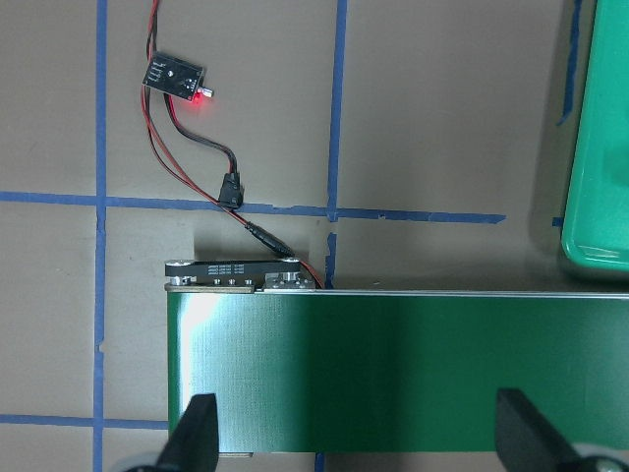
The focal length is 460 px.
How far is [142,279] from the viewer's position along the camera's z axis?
1.570 ft

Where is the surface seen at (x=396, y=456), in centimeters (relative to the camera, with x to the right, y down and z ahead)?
(8.8, 24.2, 50.4)

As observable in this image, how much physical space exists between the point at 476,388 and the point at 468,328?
5.7 centimetres

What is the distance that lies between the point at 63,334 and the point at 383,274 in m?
0.345

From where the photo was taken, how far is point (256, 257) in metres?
0.481

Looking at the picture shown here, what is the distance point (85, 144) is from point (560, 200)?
501 mm

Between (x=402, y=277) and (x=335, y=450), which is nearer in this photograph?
(x=335, y=450)

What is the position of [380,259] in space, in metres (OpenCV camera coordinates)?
(0.068, 0.023, 0.485)

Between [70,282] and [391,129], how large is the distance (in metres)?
0.372

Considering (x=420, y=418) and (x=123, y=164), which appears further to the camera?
(x=123, y=164)

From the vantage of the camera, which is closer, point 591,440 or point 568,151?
point 591,440

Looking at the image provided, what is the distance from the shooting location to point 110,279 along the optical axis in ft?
1.567

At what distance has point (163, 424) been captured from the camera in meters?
0.492

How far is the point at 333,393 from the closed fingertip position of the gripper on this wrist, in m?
0.273

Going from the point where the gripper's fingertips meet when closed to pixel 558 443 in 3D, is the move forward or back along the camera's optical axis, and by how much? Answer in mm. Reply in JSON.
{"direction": "back", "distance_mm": 49}

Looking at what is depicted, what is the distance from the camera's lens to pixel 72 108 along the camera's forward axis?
1.515 ft

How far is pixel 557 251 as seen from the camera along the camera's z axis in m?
0.491

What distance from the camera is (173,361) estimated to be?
0.414 metres

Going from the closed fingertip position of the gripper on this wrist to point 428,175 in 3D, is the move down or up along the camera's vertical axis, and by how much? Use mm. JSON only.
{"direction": "up", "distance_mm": 123}

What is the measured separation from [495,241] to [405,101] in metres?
0.177

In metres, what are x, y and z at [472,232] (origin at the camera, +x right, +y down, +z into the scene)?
(0.165, -0.006, 0.487)

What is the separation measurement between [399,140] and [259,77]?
157 mm

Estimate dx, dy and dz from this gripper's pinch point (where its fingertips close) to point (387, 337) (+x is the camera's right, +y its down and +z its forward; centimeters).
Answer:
(5.2, 3.4, 25.8)

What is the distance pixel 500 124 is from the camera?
1.568ft

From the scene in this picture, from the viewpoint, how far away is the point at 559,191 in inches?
19.13
